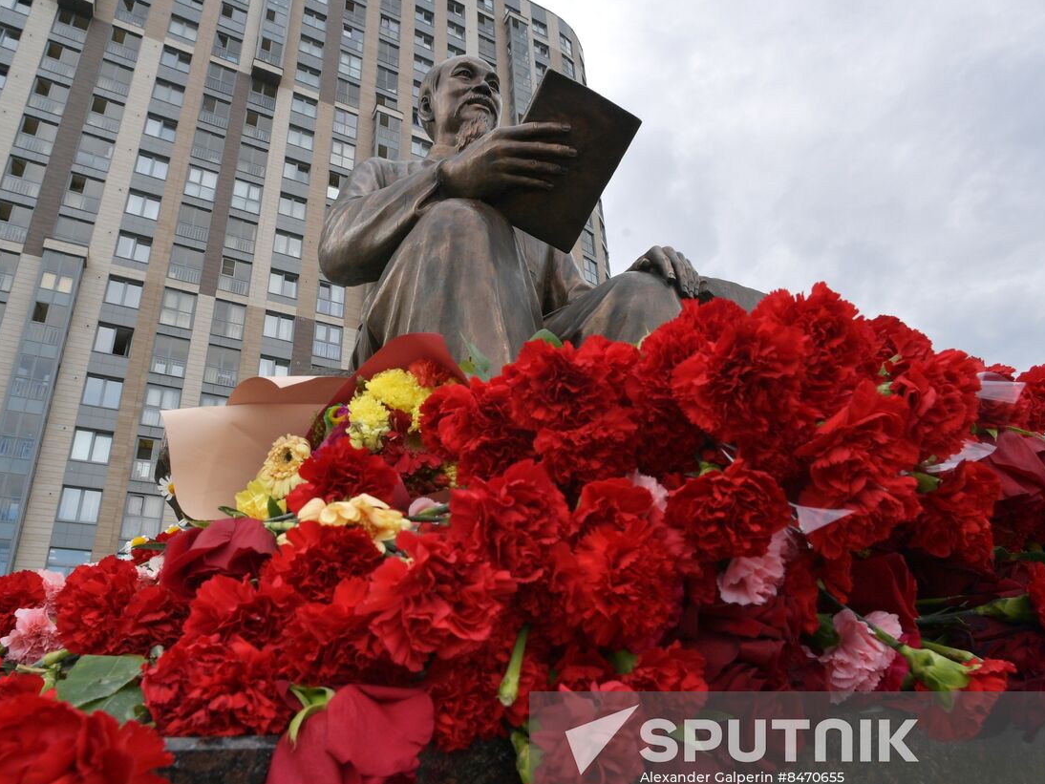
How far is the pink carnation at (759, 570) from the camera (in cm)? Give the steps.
Opposite edges: (718, 591), (788, 548)
Actual span ≈ 11.3 cm
Apparent span = sqrt((788 - 718)^2 + (591 - 548)^2) = 82 px
Focal length ≈ 660 px
Depth = focal length * actual span / apparent span = 660 * 11.3 / 82 = 91.0 cm
